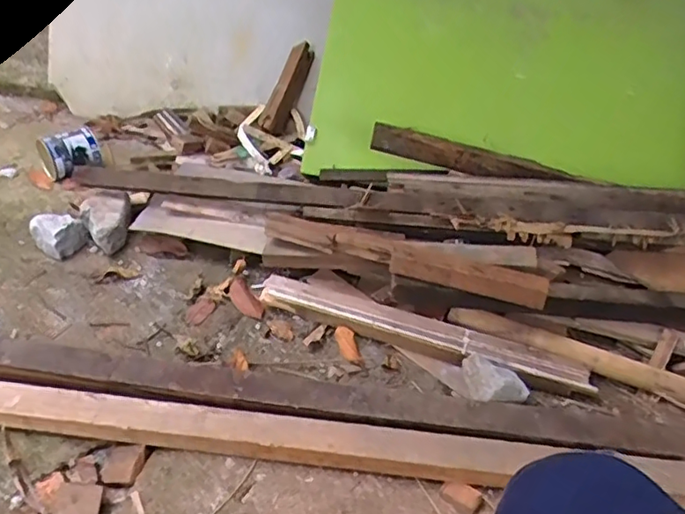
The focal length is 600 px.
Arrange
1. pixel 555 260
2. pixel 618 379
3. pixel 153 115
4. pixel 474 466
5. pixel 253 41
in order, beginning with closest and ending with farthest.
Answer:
pixel 474 466, pixel 618 379, pixel 555 260, pixel 253 41, pixel 153 115

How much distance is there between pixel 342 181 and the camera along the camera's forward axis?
1.384 meters

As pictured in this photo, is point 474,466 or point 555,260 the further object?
point 555,260

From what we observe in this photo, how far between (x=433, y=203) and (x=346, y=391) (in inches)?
17.31

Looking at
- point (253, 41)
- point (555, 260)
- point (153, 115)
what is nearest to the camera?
point (555, 260)

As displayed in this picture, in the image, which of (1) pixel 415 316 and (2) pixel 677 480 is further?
(1) pixel 415 316

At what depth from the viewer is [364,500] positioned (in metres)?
0.893

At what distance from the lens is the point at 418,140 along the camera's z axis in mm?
1310

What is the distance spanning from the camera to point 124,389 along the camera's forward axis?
3.196 feet

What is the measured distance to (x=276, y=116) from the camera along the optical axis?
159.4cm

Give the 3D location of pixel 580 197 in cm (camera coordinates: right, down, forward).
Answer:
(51.4, -12.8, 129.1)

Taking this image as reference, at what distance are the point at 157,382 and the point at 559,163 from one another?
160.1cm

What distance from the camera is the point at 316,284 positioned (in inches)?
47.19

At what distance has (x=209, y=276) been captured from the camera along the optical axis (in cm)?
126.7

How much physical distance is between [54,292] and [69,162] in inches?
16.24

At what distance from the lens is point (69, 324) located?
3.726 feet

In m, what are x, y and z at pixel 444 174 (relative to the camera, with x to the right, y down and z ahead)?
(0.221, -0.179, 1.300)

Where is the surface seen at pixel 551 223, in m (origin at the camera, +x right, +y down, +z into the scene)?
(0.423, -0.067, 1.208)

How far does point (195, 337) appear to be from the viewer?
3.769 feet

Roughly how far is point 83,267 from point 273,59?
2.329 feet

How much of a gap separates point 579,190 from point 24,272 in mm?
1182

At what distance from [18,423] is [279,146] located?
89.2cm
